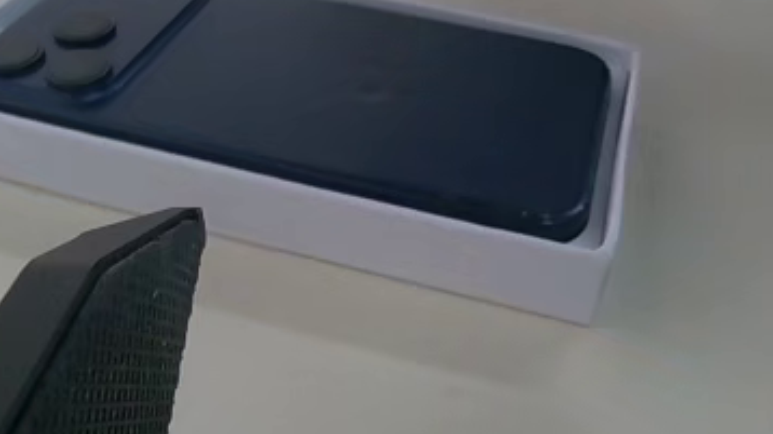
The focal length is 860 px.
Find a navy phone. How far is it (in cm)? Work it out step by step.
Position in the image: (404, 132)
Endpoints: (12, 25), (599, 151)
Size in pixels = sqrt((599 - 12)^2 + (151 - 25)^2) = 600 px
True size: about 15.5 cm
Depth = focal length * true size / size in pixels = 860 * 15.5 / 600 = 22.2 cm
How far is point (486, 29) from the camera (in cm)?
24.6
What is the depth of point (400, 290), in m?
0.197
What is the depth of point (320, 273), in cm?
20.1
